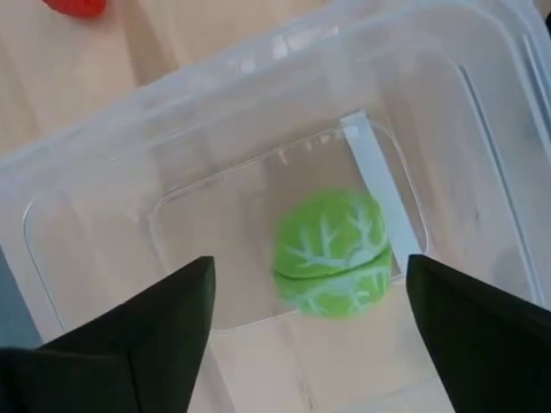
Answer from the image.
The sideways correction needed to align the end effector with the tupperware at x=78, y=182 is 4.4 inches to the left.
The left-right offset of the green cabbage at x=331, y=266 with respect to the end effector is 0.4 inches to the right.
